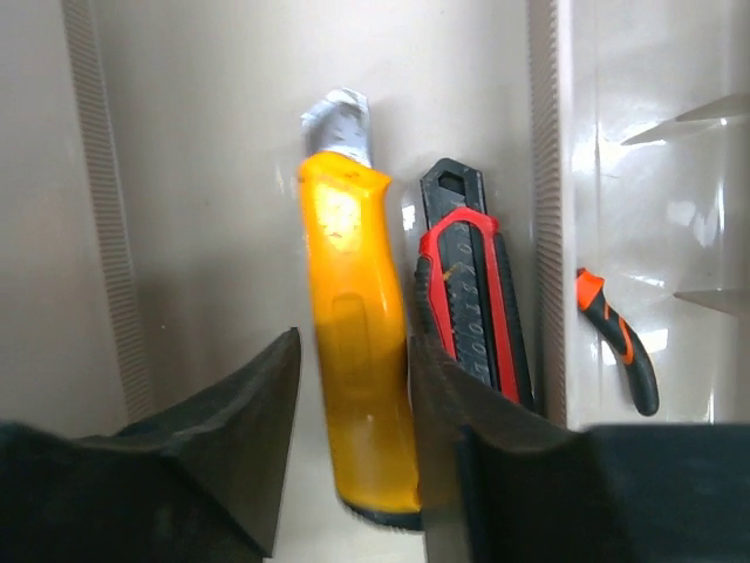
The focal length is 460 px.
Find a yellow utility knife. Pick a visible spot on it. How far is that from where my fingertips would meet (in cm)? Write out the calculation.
Where the fingertips would meet: pixel (358, 345), depth ~ 14.9 cm
Yellow utility knife: pixel (358, 304), depth ~ 15.2 cm
Ahead = object depth - fingertip depth = 15.2 - 14.9 = 0.3 cm
Right of the fingertips ~ 0.0 cm
Down from the fingertips ~ -1.3 cm
Total distance = sqrt(ahead**2 + right**2 + down**2) = sqrt(0.3**2 + 0.0**2 + (-1.3)**2) = 1.3 cm
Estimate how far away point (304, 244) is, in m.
0.168
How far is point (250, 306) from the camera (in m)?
0.173
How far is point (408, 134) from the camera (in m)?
0.155
